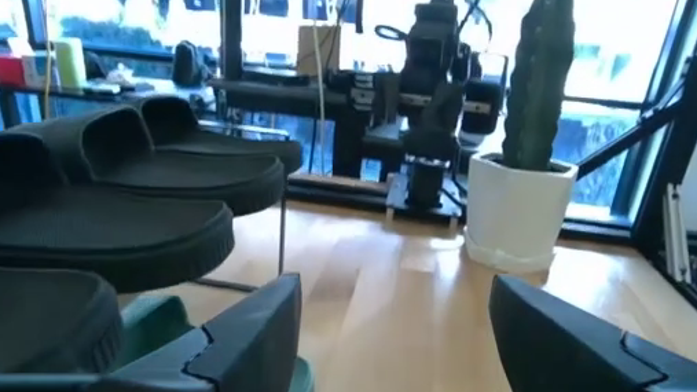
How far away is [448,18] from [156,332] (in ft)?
1.552

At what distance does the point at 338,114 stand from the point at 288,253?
0.530 metres

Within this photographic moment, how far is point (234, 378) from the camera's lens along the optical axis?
6.3 cm

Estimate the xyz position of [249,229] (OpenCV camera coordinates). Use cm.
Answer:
(-14.2, 4.8, 64.3)

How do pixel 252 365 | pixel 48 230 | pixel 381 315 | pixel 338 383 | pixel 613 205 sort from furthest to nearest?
pixel 613 205 > pixel 381 315 > pixel 338 383 > pixel 48 230 > pixel 252 365

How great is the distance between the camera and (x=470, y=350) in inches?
16.63

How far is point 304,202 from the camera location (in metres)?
0.759

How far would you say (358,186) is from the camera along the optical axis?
80.9cm

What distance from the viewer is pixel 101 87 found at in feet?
6.816

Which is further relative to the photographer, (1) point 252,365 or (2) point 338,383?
(2) point 338,383

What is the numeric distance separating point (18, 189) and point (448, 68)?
44.7cm

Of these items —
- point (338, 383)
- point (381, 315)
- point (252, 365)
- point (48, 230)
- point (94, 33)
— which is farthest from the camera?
point (94, 33)

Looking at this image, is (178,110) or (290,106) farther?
(290,106)

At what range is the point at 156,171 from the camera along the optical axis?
303mm

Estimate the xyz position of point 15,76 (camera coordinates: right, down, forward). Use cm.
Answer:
(-142.4, -51.1, 194.7)

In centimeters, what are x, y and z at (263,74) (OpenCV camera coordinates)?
(-20.6, -29.2, 109.8)

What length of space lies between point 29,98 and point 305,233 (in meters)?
2.171

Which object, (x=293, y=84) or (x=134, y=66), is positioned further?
(x=134, y=66)

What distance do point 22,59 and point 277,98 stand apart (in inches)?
60.85

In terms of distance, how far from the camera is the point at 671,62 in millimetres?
667

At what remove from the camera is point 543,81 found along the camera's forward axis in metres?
0.542

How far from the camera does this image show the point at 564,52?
530 millimetres

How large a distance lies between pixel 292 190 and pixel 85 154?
0.501 metres
